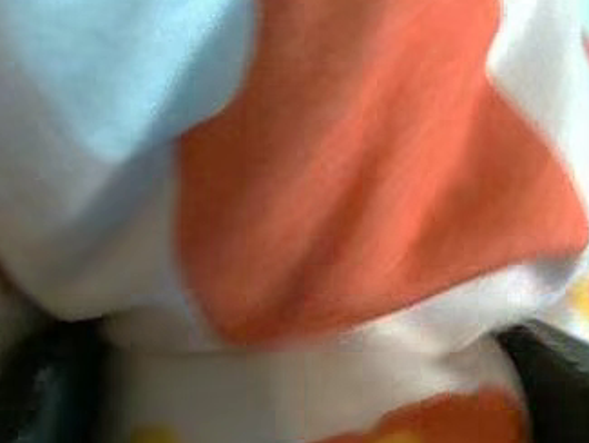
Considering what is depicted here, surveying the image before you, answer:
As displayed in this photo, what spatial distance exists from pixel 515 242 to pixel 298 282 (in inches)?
1.02

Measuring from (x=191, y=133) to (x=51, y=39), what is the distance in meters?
0.015

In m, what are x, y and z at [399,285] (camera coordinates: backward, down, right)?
(-0.080, 0.007, 0.011)

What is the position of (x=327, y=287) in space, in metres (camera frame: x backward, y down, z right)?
(-0.077, 0.007, 0.003)

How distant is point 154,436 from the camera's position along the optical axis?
86 millimetres

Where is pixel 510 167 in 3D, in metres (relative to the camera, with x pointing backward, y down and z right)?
(-0.084, -0.006, 0.024)

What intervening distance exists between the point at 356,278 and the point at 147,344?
0.026 metres

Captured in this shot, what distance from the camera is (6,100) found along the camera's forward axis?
6.8 cm

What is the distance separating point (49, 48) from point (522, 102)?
0.052 m

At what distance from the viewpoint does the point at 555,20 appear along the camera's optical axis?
9.0 cm

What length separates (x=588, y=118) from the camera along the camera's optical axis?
95 mm

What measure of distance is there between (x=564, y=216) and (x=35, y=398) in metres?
0.064

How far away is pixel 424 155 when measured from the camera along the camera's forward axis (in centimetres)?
7.9

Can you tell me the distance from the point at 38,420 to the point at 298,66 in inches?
1.86

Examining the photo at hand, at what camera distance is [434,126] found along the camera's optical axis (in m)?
0.079

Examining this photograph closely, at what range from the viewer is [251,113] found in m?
0.070

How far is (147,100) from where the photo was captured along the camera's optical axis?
6.9 centimetres

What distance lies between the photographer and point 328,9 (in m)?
0.070
